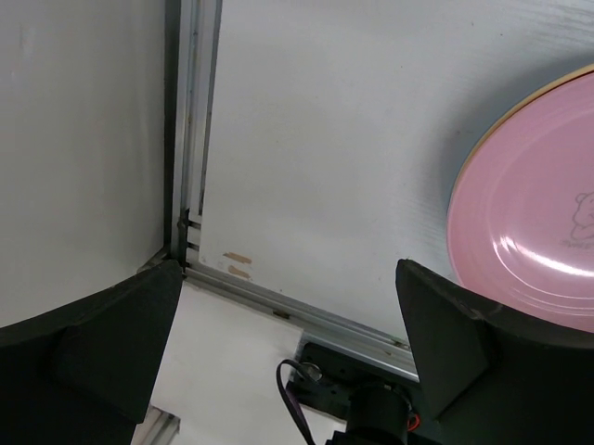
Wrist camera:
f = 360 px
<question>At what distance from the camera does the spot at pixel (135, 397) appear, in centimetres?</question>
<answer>Around 11.0 centimetres</answer>
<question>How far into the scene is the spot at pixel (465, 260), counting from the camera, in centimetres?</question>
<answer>Around 28.3 centimetres</answer>
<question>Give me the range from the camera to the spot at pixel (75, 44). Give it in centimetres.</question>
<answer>Around 26.5 centimetres</answer>
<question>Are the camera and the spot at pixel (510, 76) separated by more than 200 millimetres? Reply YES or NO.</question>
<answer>YES</answer>
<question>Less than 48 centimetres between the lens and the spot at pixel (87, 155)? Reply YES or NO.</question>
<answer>YES</answer>
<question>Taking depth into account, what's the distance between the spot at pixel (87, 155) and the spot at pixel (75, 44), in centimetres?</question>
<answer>Around 8.7 centimetres</answer>
